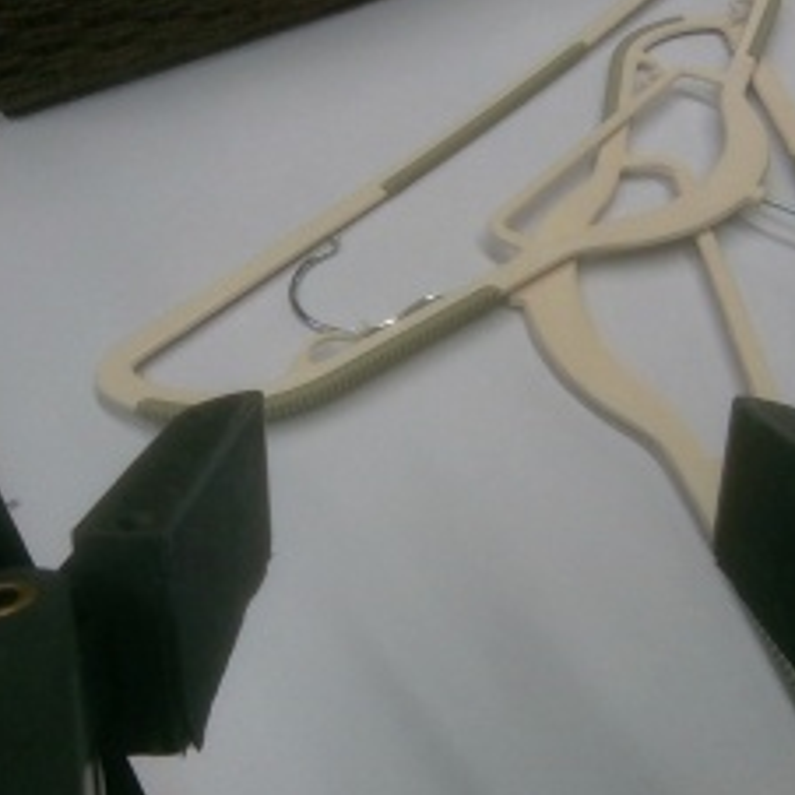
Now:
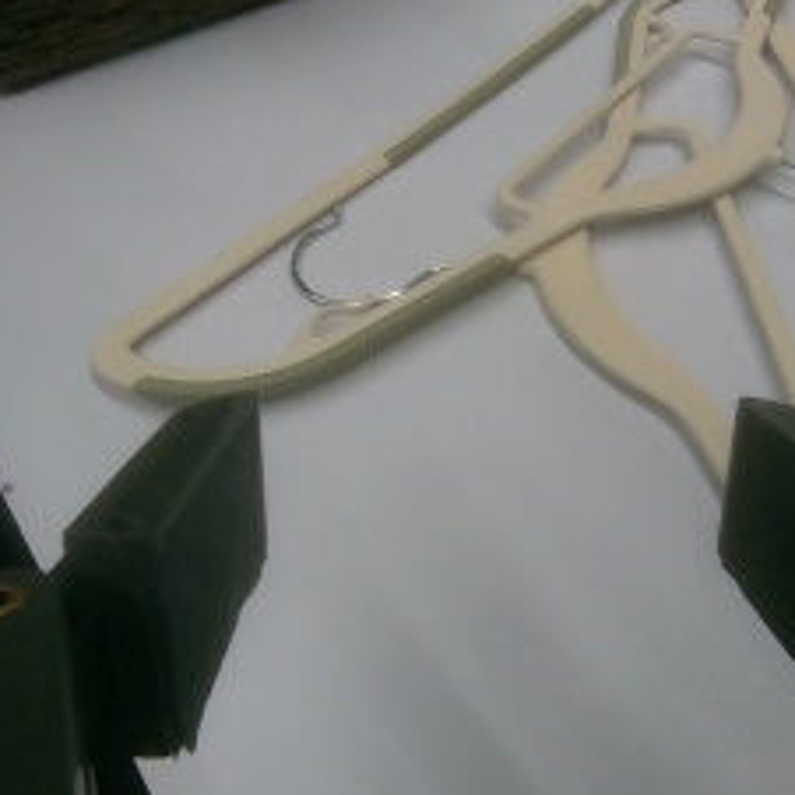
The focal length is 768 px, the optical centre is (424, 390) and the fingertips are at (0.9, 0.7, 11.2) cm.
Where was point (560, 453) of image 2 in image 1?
[547, 479]
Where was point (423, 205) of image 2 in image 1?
[418, 236]
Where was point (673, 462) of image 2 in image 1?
[654, 489]
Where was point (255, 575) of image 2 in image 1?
[259, 576]
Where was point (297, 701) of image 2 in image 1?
[293, 707]
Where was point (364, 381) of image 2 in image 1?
[359, 406]
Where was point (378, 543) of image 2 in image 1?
[373, 560]
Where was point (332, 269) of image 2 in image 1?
[329, 296]
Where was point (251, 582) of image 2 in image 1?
[256, 583]
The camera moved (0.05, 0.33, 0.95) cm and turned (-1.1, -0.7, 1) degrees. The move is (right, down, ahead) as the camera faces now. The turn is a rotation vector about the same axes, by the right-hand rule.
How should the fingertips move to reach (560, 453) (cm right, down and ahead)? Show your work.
Match in image 1: (547, 479)
Lens distortion: small
Without the rotation = (547, 479) rotated by (1.1, 0.7, -1) degrees = (558, 462)
Shift in y = 462 - 453 = 9 px, too small to triangulate
Depth ~ 21.1 cm
Right of the camera = (x - centre x) * depth / focal length = (560 - 424) * 21.1 / 768 = 3.7 cm
Down from the camera = (y - centre y) * depth / focal length = (453 - 390) * 21.1 / 768 = 1.7 cm
Offset = (right, down, depth) - fingertips = (3.7, 1.7, 21.1) - (0.9, 0.7, 11.2) = (2.8, 1.0, 9.9) cm
If I closed now, would that point be between the fingertips? no
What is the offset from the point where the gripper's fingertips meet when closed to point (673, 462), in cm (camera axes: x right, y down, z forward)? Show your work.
Match in image 1: (654, 489)
Lens distortion: small
Without the rotation = (654, 489) rotated by (1.1, 0.7, -1) degrees = (665, 470)
Shift in x = 665 - 673 = -8 px, too small to triangulate
Depth ~ 20.7 cm
Right of the camera = (x - centre x) * depth / focal length = (673 - 424) * 20.7 / 768 = 6.7 cm
Down from the camera = (y - centre y) * depth / focal length = (462 - 390) * 20.7 / 768 = 1.9 cm
Offset = (right, down, depth) - fingertips = (6.7, 1.9, 20.7) - (0.9, 0.7, 11.2) = (5.8, 1.2, 9.5) cm
If I closed now, would that point be between the fingertips? no
